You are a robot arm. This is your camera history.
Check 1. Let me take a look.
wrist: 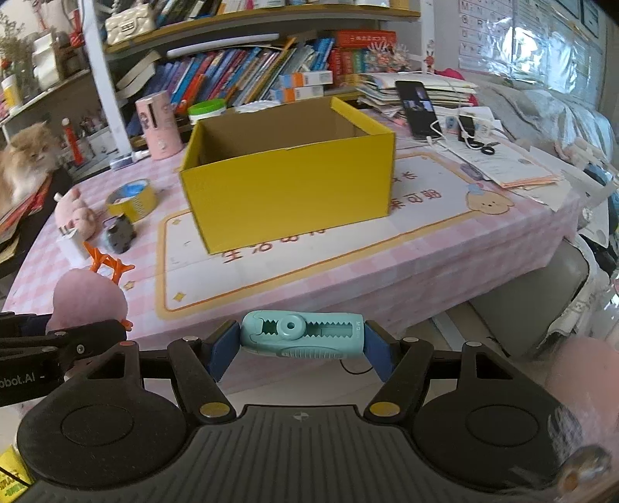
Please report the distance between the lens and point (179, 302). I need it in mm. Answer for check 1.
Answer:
294 mm
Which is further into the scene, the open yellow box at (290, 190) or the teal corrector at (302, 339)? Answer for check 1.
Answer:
the open yellow box
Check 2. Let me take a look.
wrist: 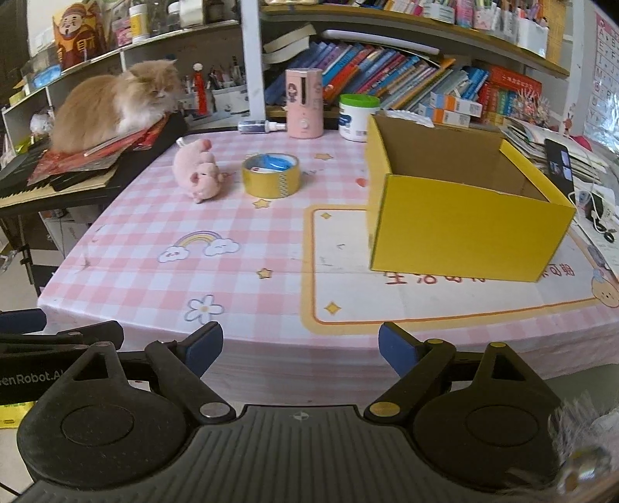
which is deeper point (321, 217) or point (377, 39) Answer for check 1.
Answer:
point (377, 39)
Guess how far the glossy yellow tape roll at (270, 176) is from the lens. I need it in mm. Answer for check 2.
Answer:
397 mm
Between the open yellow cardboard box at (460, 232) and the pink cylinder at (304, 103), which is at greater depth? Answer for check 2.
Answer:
the pink cylinder
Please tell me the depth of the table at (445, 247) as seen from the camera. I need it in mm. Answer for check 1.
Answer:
317 mm
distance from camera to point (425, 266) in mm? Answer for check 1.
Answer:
323 mm
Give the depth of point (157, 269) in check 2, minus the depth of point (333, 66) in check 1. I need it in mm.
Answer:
-416 mm
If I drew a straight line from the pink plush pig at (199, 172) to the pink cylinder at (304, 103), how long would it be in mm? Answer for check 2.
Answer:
303 mm
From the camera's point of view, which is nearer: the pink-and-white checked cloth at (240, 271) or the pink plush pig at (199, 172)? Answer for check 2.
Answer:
the pink-and-white checked cloth
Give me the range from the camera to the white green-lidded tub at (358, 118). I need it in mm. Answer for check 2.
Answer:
559 mm
